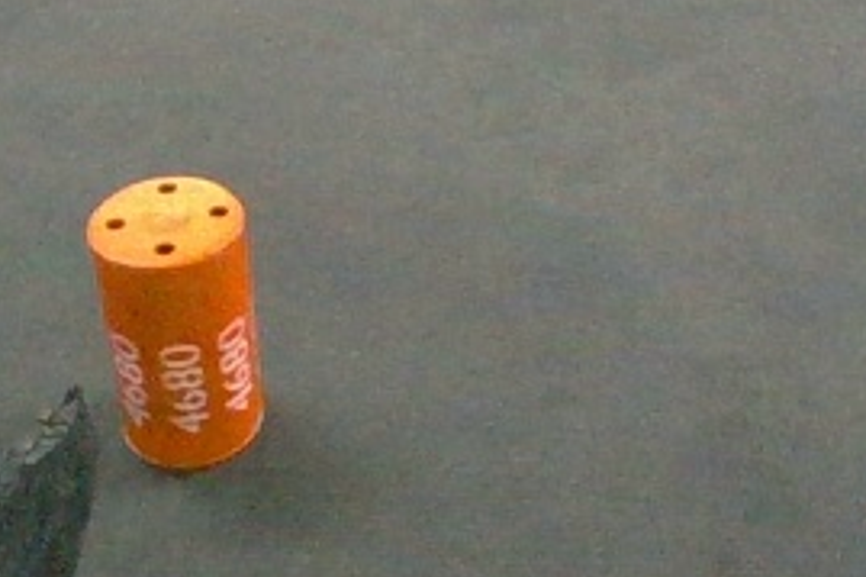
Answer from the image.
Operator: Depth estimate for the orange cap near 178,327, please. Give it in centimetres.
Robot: Depth: 36.9 cm.
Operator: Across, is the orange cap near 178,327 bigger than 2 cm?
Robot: Yes.
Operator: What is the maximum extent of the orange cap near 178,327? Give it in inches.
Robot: My estimate is 3.6 in.
